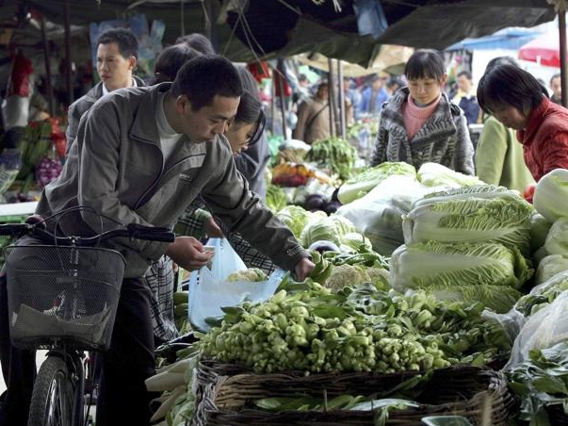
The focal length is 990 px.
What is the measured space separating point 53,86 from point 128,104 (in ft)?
40.5

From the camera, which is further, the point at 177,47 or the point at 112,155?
the point at 177,47

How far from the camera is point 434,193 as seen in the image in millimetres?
4451

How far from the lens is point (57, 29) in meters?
14.5

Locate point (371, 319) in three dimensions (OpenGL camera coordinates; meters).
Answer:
(0.29, -0.36, -3.28)

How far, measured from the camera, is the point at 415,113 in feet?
26.2

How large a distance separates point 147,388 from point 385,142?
451cm

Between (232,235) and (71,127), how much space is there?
1.18 m

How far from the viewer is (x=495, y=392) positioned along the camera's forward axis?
2860 mm

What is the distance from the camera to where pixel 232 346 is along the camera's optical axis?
124 inches

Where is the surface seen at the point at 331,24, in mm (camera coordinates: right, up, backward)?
(562, 2242, -11755)

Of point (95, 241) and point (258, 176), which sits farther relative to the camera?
point (258, 176)

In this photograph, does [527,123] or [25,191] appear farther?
[25,191]

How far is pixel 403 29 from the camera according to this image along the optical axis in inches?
424

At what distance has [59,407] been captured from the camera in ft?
12.8

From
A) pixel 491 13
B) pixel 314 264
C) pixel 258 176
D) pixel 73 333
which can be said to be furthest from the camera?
pixel 491 13

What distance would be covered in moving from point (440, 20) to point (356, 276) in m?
6.39

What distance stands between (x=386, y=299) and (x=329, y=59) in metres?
11.1

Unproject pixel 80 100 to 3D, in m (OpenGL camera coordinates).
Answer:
(-1.14, 0.63, -5.53)

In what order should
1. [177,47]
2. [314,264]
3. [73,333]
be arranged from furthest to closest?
[177,47], [314,264], [73,333]

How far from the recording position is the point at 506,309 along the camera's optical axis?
156 inches

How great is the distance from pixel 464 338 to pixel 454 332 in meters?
0.12

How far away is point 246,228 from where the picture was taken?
4563 millimetres
